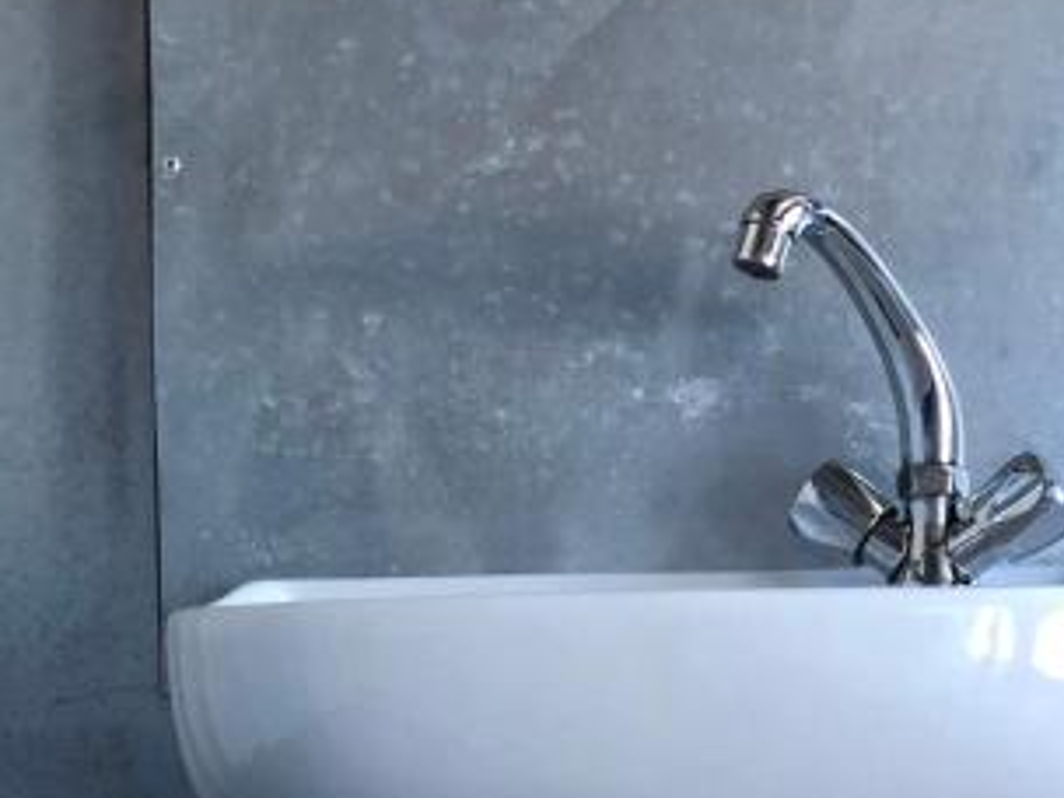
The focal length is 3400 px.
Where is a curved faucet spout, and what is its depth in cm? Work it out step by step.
Pixel: (894, 351)
Opposite edges: (792, 194), (953, 575)
Apparent size = √((953 - 792)² + (575 - 194)²) = 414 px
Real size ≈ 19.1 cm
Depth = focal length · real size / apparent size = 3400 · 19.1 / 414 = 156.9 cm
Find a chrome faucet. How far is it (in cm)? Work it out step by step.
Pixel: (925, 428)
Opposite edges: (782, 194), (978, 572)
Apparent size = √((978 - 782)² + (572 - 194)²) = 426 px
Real size ≈ 19.8 cm
Depth = focal length · real size / apparent size = 3400 · 19.8 / 426 = 158.0 cm
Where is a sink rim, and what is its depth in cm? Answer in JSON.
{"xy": [673, 586], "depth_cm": 162.9}
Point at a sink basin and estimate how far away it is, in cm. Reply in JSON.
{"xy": [687, 747], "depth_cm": 133.7}
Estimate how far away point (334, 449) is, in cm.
165.2
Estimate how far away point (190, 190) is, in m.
1.643
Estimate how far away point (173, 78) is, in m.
1.640
